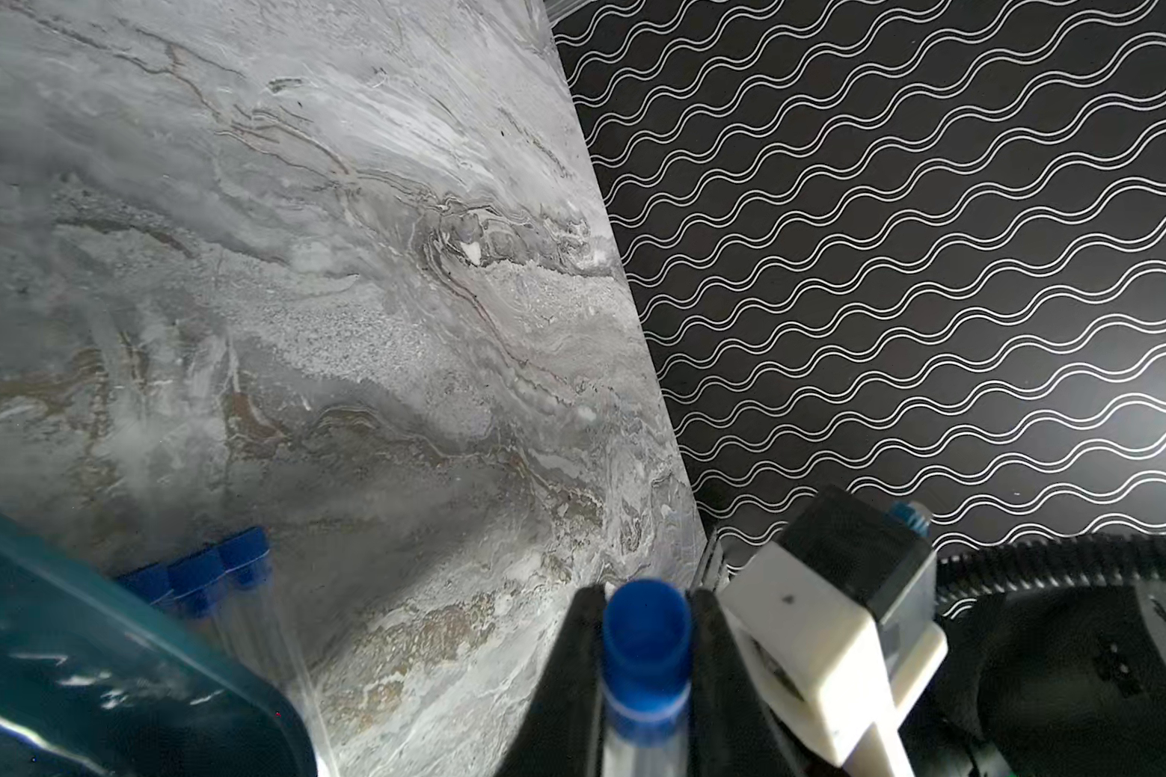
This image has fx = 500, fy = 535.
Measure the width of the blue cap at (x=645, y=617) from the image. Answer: 1.3 cm
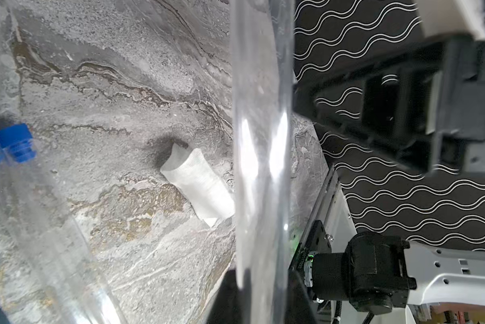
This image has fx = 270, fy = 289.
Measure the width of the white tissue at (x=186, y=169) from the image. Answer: 3.6 cm
